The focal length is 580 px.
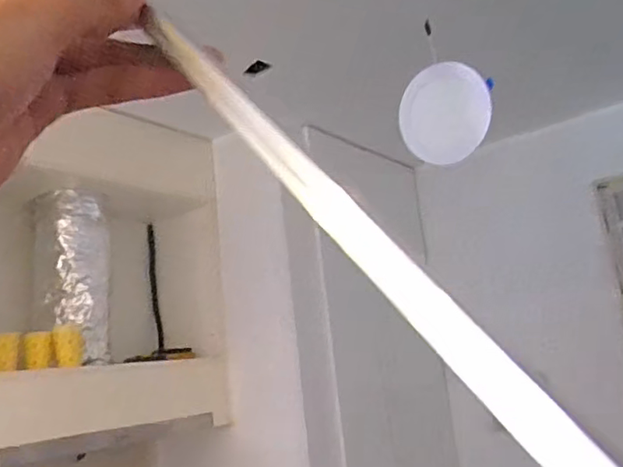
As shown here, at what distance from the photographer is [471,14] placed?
218.7cm

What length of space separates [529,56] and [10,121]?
87.59 inches

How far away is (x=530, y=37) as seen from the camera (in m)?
2.114

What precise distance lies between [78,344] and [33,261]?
13.61 inches

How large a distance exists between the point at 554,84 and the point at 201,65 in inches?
84.65

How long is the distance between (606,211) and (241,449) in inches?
55.21

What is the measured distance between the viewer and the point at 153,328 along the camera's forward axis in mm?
2047

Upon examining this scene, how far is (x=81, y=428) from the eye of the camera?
4.464 ft

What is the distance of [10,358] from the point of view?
137.9 cm

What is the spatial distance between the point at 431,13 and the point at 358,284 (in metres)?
1.111

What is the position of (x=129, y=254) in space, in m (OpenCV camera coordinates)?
(-0.652, 0.077, 2.093)

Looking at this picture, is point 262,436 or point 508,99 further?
point 508,99

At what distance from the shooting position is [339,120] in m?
2.078

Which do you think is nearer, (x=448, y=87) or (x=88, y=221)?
(x=448, y=87)

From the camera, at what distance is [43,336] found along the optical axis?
145.2 centimetres

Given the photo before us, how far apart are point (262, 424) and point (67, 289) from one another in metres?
0.666

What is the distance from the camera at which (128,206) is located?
2092 mm

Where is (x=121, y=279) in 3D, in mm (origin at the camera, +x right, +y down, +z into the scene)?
(-682, 166, 2092)

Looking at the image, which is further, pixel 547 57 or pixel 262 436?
pixel 547 57

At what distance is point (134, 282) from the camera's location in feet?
6.835

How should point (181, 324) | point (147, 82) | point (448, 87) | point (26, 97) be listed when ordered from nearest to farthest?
point (26, 97), point (147, 82), point (448, 87), point (181, 324)

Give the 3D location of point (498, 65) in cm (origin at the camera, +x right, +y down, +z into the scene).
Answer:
(69.7, -62.5, 217.5)

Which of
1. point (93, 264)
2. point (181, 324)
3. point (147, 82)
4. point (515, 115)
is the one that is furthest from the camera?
point (515, 115)
